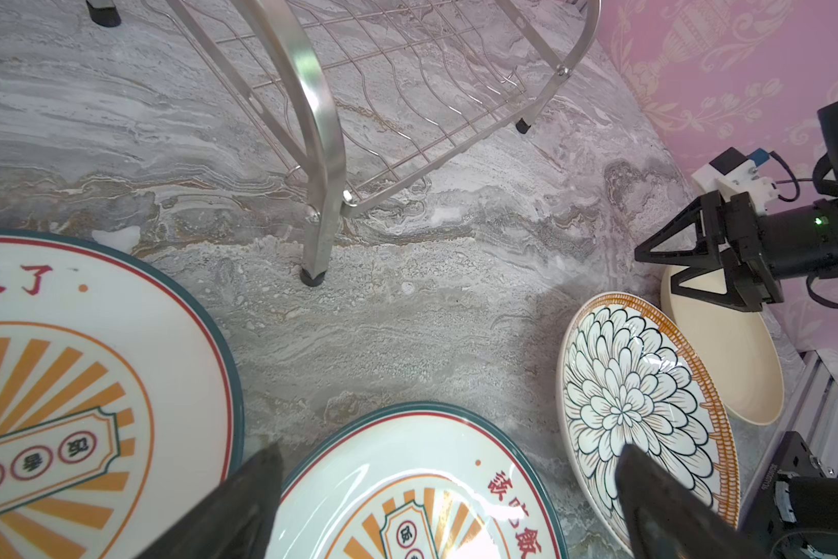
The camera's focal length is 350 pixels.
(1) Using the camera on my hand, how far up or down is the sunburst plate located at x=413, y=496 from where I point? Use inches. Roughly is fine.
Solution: down by 5 inches
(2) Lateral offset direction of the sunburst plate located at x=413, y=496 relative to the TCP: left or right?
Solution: left
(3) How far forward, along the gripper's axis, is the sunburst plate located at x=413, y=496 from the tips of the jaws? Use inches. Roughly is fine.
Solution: ~3 inches
